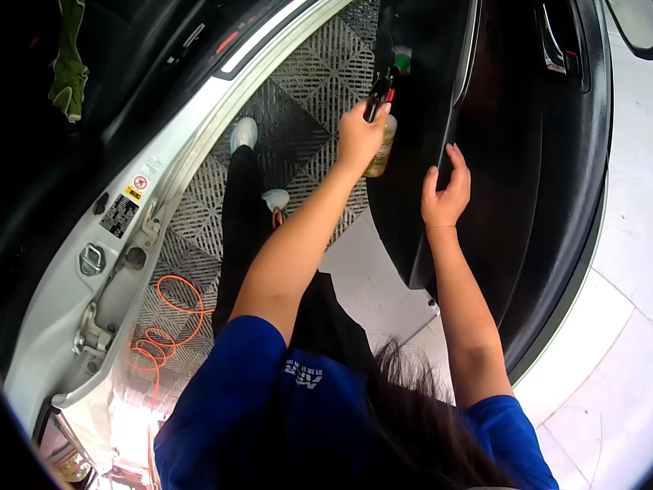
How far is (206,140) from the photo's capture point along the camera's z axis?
2.157ft

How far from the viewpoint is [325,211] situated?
0.34 m

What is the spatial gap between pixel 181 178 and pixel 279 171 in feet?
1.56

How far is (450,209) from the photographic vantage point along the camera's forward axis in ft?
1.21

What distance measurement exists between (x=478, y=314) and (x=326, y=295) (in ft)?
1.25

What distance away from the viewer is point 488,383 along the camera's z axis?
0.24 metres

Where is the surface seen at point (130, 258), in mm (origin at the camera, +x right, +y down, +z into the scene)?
(-391, 33, 386)

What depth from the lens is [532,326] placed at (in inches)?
12.05

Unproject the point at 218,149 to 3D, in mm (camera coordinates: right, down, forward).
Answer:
(-479, -400, 961)

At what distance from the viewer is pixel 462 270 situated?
0.36 m

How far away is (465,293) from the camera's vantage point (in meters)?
0.33

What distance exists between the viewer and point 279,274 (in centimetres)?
31.1

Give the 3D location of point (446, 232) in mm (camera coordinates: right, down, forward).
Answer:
(199, -20, 386)

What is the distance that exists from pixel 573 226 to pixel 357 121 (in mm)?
353

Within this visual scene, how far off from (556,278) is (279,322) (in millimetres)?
402

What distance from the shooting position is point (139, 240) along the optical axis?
48.4cm

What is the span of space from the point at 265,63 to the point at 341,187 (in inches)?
21.05
